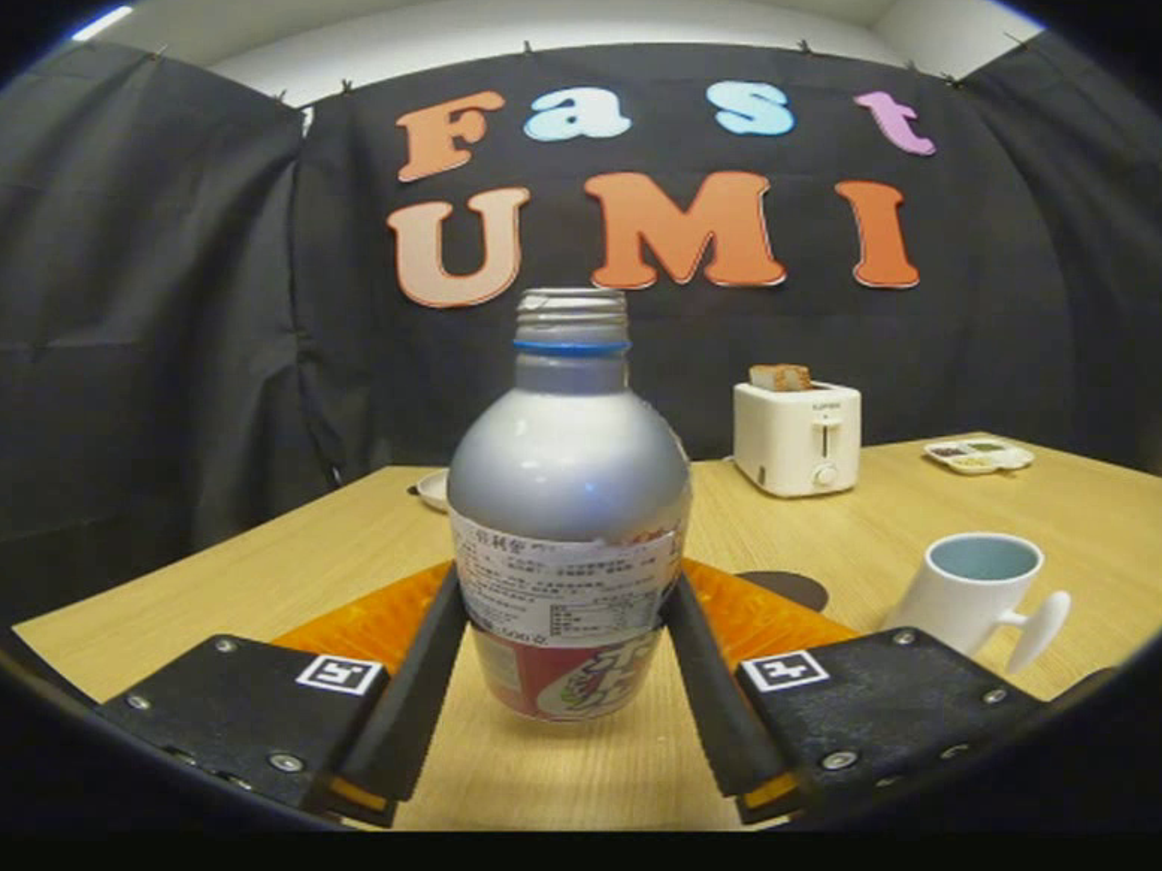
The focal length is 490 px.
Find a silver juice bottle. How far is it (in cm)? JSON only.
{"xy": [568, 492], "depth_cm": 10.1}
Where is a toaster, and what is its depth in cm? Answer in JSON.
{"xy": [799, 425], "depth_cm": 53.6}
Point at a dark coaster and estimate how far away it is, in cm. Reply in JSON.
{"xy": [793, 586], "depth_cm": 33.7}
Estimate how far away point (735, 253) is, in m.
0.85
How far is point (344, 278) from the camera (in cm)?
102.3
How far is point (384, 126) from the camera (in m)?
0.98
